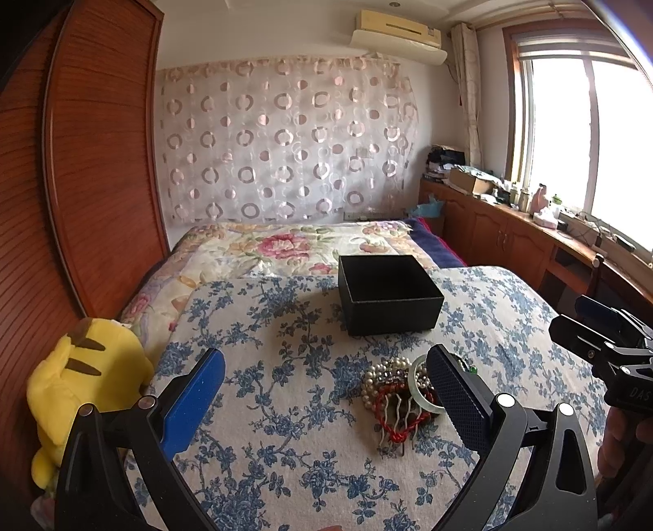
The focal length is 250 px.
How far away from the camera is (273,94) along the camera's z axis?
1619mm

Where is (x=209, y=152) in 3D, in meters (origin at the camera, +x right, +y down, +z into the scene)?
(-0.982, -1.050, 1.760)

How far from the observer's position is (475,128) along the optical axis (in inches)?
64.59

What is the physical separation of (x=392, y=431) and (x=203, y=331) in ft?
0.90

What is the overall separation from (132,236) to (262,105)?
4.926 ft

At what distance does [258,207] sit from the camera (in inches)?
82.15

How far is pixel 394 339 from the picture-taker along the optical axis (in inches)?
12.59

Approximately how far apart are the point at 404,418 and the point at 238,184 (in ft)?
7.02

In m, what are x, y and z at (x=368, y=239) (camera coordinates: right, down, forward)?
(0.232, -0.211, 1.357)

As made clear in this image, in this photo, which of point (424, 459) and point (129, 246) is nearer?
point (424, 459)

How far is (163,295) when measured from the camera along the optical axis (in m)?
0.73

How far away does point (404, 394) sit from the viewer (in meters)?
0.23

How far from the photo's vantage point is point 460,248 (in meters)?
1.77

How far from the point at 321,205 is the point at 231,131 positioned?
104.2 cm

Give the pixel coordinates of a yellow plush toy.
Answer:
(82,392)

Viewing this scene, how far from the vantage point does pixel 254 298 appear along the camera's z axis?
1.296 ft

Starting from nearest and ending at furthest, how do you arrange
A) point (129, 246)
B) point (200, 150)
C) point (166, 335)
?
point (166, 335)
point (129, 246)
point (200, 150)

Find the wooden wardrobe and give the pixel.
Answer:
[82, 184]

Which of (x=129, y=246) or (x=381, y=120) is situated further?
(x=381, y=120)
